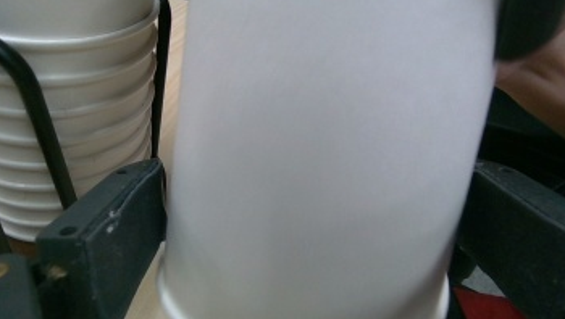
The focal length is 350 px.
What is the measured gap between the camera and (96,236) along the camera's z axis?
2.48 inches

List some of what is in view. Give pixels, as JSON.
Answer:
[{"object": "cup", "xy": [320, 153]}]

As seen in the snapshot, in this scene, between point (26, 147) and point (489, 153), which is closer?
point (26, 147)

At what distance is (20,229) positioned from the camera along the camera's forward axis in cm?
17.1

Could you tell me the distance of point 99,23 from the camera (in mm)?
119

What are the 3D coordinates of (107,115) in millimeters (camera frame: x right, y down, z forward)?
(-73, -19, 144)

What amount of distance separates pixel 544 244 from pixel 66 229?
0.292 feet

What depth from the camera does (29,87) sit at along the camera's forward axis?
11.2 cm

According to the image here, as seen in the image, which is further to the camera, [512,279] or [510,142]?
[510,142]

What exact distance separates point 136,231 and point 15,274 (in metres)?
0.024

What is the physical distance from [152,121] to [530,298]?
7.44 inches

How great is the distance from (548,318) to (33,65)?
0.154m

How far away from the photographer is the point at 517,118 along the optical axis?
13.11 inches

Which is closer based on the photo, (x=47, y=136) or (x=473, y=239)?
(x=473, y=239)

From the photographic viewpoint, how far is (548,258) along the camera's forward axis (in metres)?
0.066

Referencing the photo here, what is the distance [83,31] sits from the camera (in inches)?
4.57

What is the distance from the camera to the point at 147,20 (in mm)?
142

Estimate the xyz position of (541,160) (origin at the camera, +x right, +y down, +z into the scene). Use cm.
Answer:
(24.2, 0.1, 33.0)
